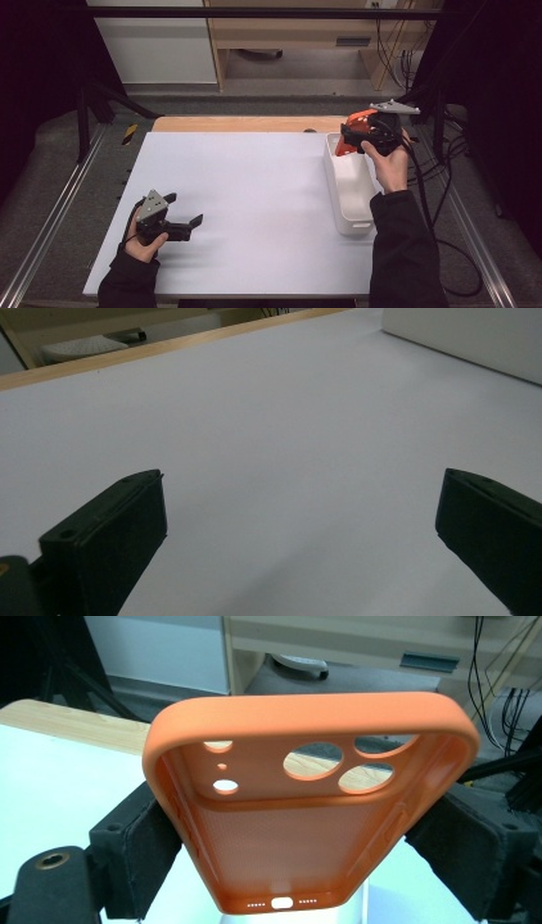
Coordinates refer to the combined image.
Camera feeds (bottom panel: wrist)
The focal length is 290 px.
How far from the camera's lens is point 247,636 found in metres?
1.33

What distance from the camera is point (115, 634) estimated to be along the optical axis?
1.45 m

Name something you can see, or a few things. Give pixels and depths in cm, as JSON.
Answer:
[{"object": "case", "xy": [306, 715], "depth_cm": 5.5}]

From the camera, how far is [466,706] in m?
1.30

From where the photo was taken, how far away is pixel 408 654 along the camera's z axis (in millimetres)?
1174

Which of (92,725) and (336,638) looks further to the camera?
(336,638)

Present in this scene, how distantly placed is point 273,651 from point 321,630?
0.24m

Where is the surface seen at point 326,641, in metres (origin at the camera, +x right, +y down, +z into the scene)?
(0.241, -0.555, 1.242)

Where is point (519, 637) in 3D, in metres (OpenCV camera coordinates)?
(0.885, -0.471, 1.023)

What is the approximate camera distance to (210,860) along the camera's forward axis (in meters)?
0.11

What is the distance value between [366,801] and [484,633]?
132.0cm

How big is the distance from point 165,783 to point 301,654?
1365mm

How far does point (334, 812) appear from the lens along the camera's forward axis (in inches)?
3.40

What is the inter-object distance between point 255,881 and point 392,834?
84 millimetres

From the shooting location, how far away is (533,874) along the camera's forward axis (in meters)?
0.06

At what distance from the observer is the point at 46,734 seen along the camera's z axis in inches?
19.11

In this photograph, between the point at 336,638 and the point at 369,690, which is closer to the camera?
the point at 336,638

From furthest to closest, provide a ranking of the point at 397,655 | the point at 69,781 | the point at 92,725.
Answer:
the point at 397,655 → the point at 92,725 → the point at 69,781
